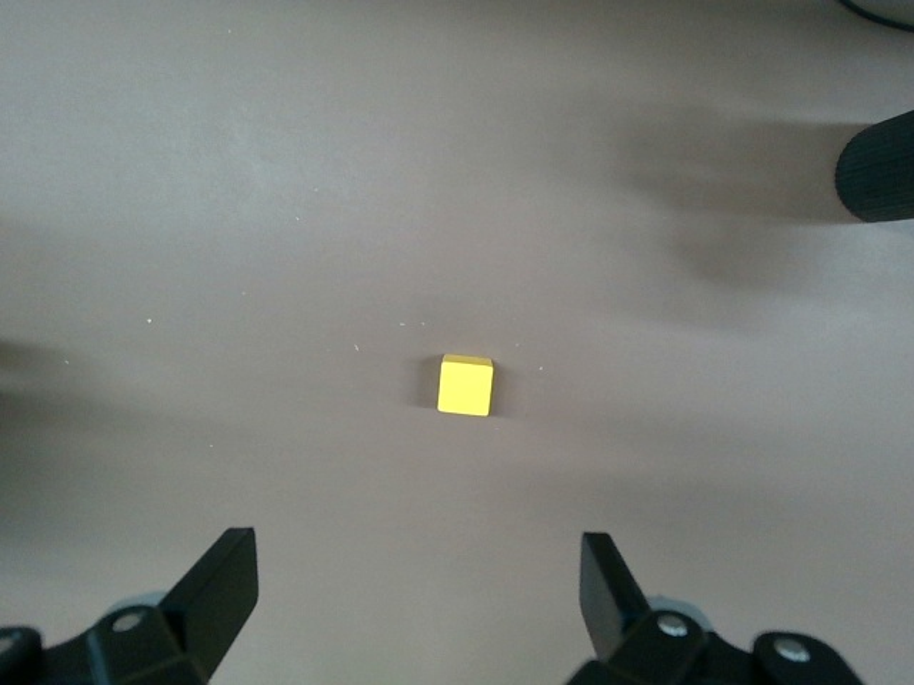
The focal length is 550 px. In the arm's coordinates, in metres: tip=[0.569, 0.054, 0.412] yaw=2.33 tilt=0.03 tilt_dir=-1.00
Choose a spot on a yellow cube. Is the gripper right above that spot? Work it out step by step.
Yellow cube: at (464, 391)
Going straight down, the gripper lands at: (455, 363)
Gap right in the picture ≈ 0.008 m
Gap up in the picture ≈ -0.027 m
Picture right, in the arm's axes = (cos(yaw), sin(yaw)) = (cos(2.33), sin(2.33)) = (-0.688, 0.725)
Picture up, in the arm's axes = (-sin(yaw), cos(yaw)) = (-0.725, -0.688)
Move = gap right × picture right + gap up × picture up = 0.008 × (-0.688, 0.725) + (-0.027) × (-0.725, -0.688) = (0.014, 0.024) m
Goal = tip + move = (0.569, 0.054) + (0.014, 0.024) = (0.583, 0.078) m
Distance to move = √(0.014² + 0.024²) = 0.028 m
Lined up (within 0.02 m)? 0.028 ≥ 0.02, so no
